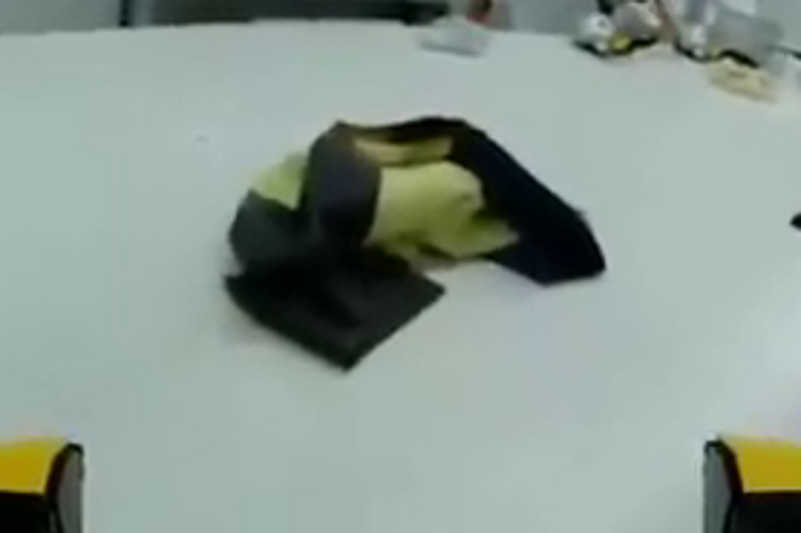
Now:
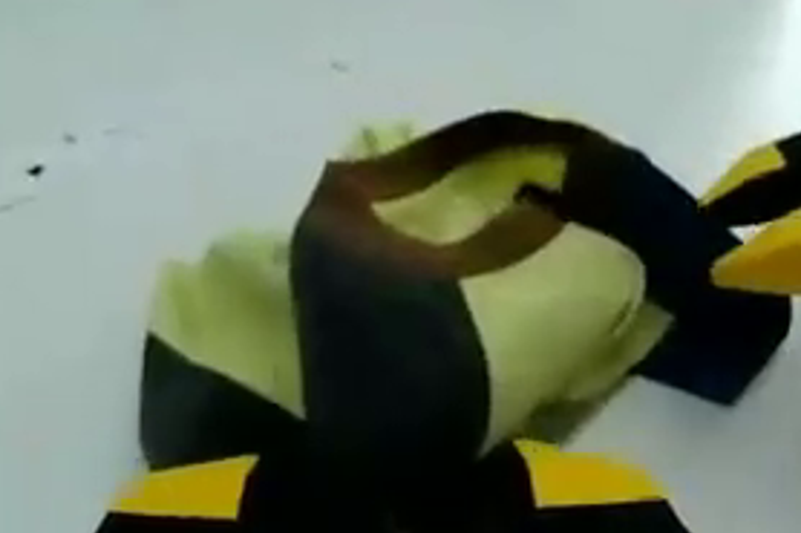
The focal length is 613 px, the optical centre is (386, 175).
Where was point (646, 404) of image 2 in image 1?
[488, 272]
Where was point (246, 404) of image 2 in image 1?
[277, 209]
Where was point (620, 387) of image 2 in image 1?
[475, 259]
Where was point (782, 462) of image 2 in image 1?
[563, 314]
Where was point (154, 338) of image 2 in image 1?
[251, 191]
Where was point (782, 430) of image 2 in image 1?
[573, 303]
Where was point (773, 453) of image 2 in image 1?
[560, 309]
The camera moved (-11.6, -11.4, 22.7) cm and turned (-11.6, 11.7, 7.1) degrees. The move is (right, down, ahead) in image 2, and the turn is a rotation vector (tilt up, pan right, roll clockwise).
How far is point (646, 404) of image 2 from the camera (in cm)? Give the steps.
Same point in image 1: (488, 272)
Lens distortion: too large to triangulate
Estimated depth ≈ 21.1 cm
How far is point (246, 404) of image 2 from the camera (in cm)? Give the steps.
Same point in image 1: (277, 209)
Lens distortion: too large to triangulate
Estimated depth ≈ 16.4 cm
